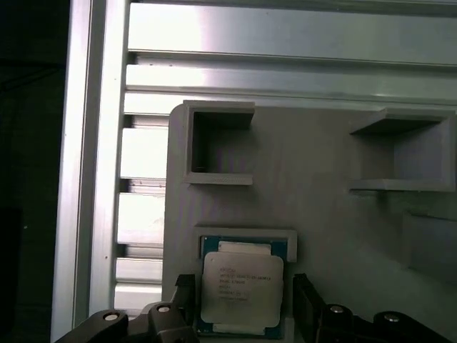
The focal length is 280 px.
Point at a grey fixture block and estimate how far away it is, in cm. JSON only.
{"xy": [407, 148], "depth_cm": 15.5}
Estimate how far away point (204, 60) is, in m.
0.180
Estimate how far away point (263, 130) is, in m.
0.170
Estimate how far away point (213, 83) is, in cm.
17.8
